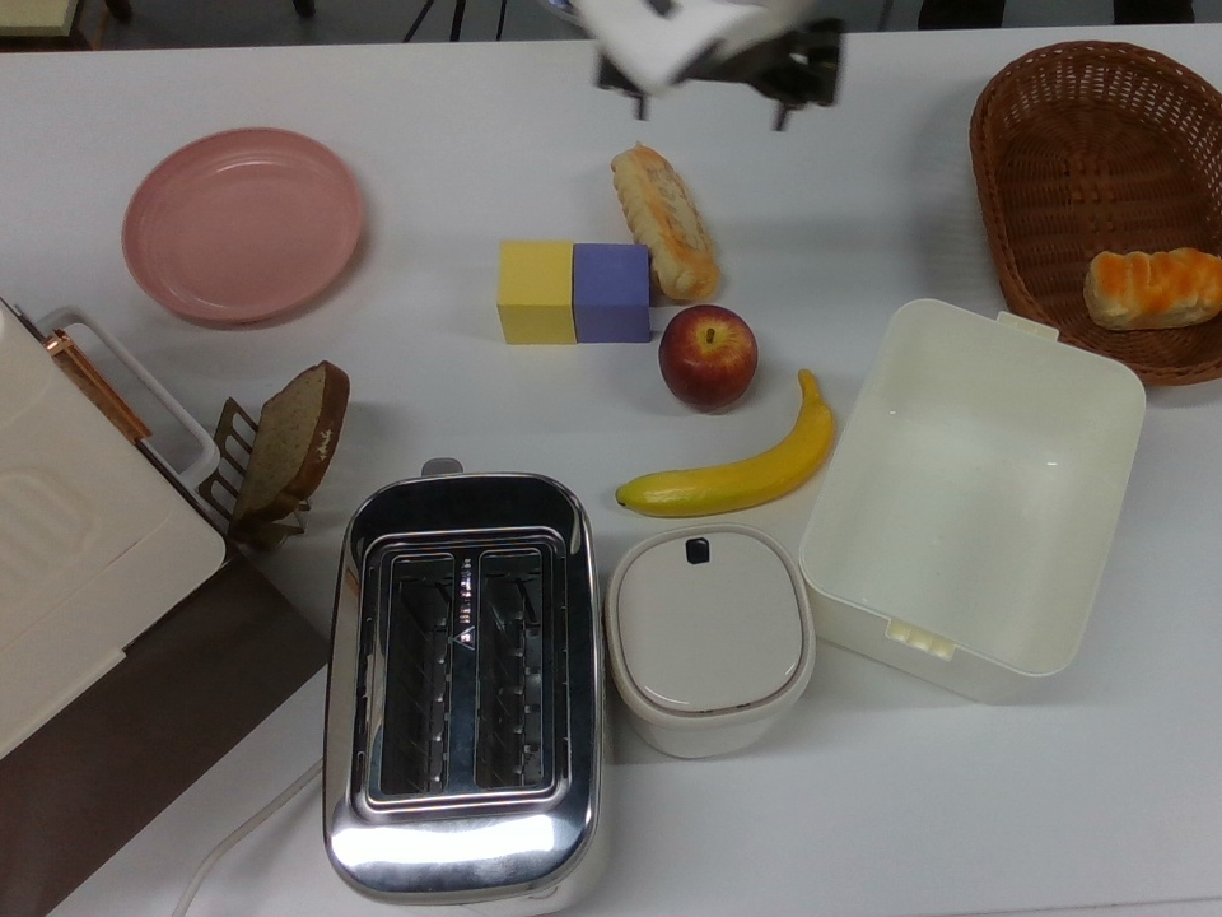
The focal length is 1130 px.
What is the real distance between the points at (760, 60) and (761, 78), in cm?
5.3
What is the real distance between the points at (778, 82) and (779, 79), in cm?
0.3
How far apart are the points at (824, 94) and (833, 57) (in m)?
0.044
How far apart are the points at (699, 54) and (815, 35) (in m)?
0.130
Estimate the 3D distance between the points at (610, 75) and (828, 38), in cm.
13.3
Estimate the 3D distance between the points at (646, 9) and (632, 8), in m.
0.007
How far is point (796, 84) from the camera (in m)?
0.712
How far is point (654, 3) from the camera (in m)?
0.549
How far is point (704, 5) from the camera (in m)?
0.546
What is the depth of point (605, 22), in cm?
55.4
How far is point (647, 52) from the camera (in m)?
0.551
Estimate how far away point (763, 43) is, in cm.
60.9
